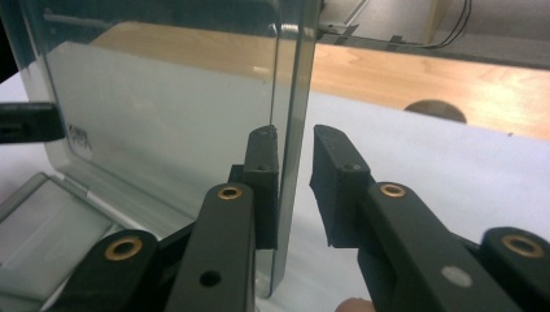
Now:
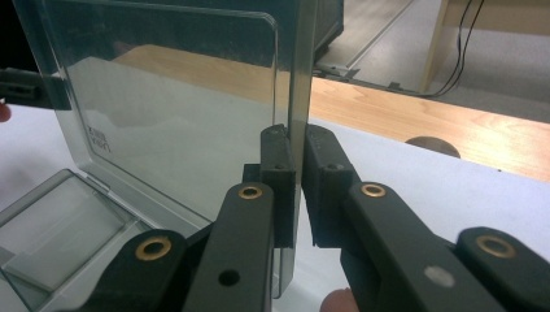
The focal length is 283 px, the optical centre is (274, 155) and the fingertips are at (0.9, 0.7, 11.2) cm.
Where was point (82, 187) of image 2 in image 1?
[59, 191]
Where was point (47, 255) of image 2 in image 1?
[31, 265]
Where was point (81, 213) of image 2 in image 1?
[60, 220]
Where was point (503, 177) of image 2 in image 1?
[515, 142]
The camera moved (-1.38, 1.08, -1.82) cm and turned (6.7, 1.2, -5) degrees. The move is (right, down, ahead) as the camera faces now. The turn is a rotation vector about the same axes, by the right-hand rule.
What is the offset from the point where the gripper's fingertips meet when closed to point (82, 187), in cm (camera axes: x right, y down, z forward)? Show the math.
In image 1: (59, 191)
Lens distortion: small
Without the rotation = (59, 191) rotated by (-6.7, -1.2, 5) degrees = (42, 206)
Disparity in x = 42 - 82 = -40 px
Pixels from centre = 42 - 274 = -232 px
Depth = (focal length * move right - pixels from centre * move ahead) / disparity = (283 * (-1.38) - (-232) * (-1.82)) / (-40) = (-390.54 - 422.24) / (-40) = -812.78 / (-40) = 20.3 cm
Right of the camera = (x - centre x) * depth / focal length = (82 - 274) * 20.3 / 283 = -13.8 cm
Down from the camera = (y - centre y) * depth / focal length = (187 - 155) * 20.3 / 283 = 2.3 cm
From the fingertips = (right, down, depth) - fingertips = (-13.8, 2.3, 20.3) - (0.9, 0.7, 11.2) = (-14.7, 1.6, 9.1) cm
Between the fingers? no
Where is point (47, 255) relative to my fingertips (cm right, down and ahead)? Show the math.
In image 1: (31, 265)
Lens distortion: small
Without the rotation = (31, 265) rotated by (-6.7, -1.2, 5) degrees = (-3, 284)
Disparity in x = -3 - 47 = -50 px
Pixels from centre = -3 - 274 = -277 px
Depth = (focal length * move right - pixels from centre * move ahead) / disparity = (283 * (-1.38) - (-277) * (-1.82)) / (-50) = (-390.54 - 504.14) / (-50) = -894.68 / (-50) = 17.9 cm
Right of the camera: about -14.5 cm
Down from the camera: about 6.4 cm
From the fingertips = (right, down, depth) - fingertips = (-14.5, 6.4, 17.9) - (0.9, 0.7, 11.2) = (-15.4, 5.7, 6.7) cm
Between the fingers? no
